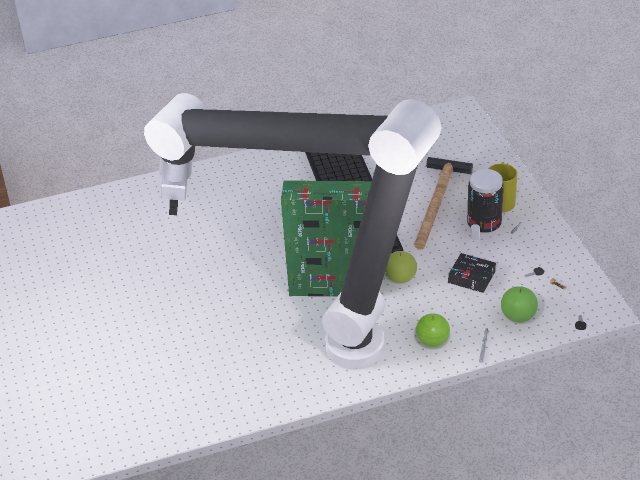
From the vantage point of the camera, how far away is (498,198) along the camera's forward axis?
300.3cm

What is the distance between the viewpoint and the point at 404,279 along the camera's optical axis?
2.920 m

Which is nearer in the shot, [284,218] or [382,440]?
[284,218]

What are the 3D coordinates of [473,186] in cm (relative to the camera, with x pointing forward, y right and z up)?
(299.3, 34.5, 12.0)

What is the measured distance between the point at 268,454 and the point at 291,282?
74.0 cm

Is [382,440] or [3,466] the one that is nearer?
[3,466]

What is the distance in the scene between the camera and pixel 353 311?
268.2cm

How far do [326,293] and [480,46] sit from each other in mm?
2186

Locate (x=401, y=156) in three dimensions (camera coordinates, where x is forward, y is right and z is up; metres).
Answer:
(2.332, 0.143, 0.146)

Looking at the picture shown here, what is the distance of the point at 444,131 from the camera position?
3.363 meters

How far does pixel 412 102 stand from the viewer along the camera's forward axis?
2.368 m

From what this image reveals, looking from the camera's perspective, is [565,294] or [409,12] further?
[409,12]

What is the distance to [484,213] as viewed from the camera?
9.910ft

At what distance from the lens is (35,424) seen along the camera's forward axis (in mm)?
2693

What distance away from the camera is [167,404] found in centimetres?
271.6

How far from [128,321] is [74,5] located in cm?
230.7

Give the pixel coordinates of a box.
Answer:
(471,272)

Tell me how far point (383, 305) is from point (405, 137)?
54.4cm
